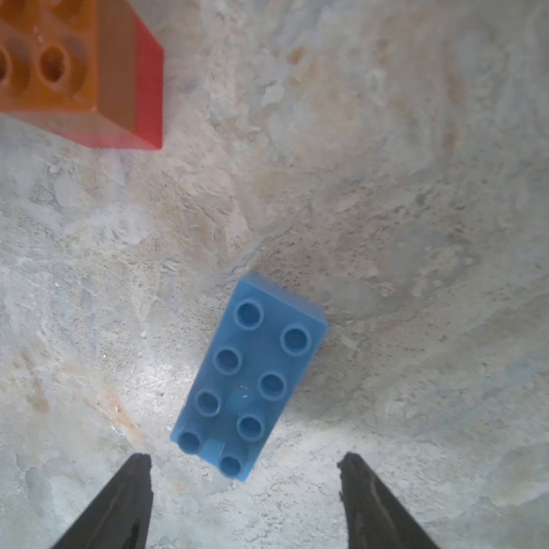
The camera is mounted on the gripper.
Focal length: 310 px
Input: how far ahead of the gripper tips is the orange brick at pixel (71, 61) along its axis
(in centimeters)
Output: Roughly 2.7 cm.
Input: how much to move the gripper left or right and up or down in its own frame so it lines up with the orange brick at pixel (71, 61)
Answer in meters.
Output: Left: 0.042 m; up: 0.100 m.
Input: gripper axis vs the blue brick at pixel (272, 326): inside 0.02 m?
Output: No.
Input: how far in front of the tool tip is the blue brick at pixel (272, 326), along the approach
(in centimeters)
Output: Roughly 2.2 cm.
